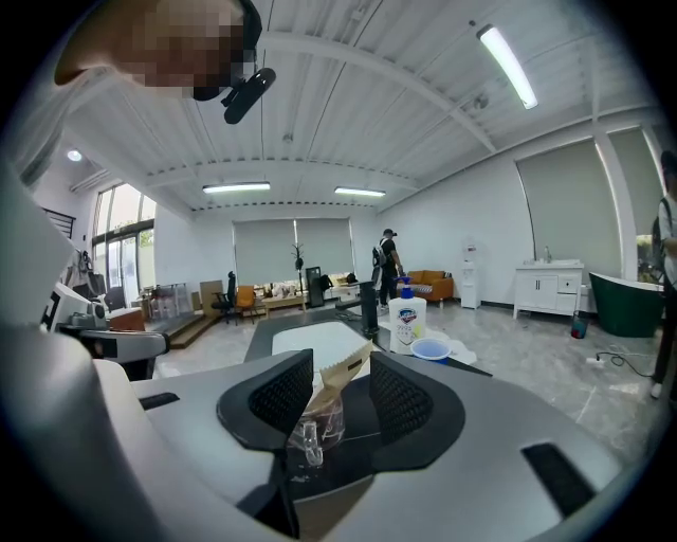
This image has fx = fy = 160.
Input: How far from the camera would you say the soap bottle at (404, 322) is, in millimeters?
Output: roughly 347mm
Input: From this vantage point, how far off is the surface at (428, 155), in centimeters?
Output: roughly 232.3cm
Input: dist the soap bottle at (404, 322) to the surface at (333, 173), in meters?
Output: roughly 2.991m
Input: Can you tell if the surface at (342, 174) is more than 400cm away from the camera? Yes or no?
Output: no
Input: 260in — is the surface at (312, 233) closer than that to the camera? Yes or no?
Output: yes
